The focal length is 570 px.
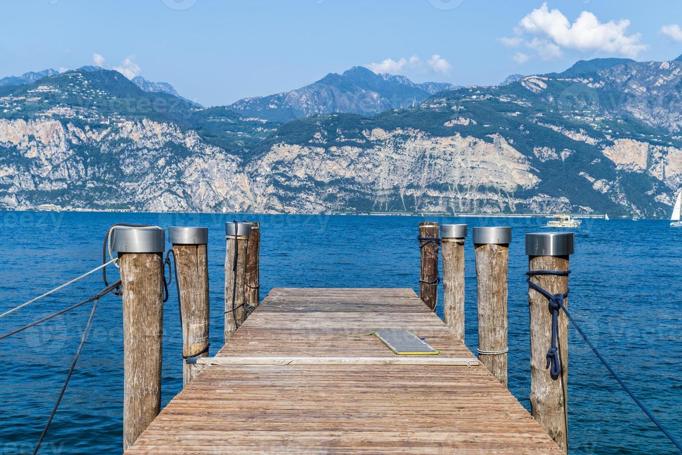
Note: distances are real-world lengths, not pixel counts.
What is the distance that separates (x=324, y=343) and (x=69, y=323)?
21.4 metres

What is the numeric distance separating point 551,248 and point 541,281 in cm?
32

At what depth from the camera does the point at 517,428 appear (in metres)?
5.11

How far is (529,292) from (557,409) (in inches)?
45.1

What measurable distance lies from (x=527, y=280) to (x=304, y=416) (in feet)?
8.17

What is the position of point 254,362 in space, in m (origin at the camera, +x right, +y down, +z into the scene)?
(-1.13, 1.78, 7.51)

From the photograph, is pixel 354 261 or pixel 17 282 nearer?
pixel 17 282

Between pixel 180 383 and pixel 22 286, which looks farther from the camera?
pixel 22 286

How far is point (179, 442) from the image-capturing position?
15.5 ft

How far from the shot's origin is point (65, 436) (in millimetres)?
12664

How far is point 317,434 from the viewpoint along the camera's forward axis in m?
4.98

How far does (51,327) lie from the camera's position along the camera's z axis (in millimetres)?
25220

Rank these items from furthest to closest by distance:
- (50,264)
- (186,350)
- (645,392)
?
1. (50,264)
2. (645,392)
3. (186,350)

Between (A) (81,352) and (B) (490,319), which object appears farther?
(A) (81,352)

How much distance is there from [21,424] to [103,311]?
1717 centimetres

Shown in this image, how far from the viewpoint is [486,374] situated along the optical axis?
695 centimetres

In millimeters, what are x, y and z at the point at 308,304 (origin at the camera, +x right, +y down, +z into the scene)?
(-741, 1751, 12996)

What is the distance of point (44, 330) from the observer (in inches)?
957

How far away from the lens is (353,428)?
515 cm

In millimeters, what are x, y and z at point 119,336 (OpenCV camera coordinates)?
(-9165, 4507, 23667)

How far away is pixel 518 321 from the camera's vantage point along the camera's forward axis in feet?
87.1

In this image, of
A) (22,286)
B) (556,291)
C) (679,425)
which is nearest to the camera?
(556,291)

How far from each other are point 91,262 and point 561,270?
186ft
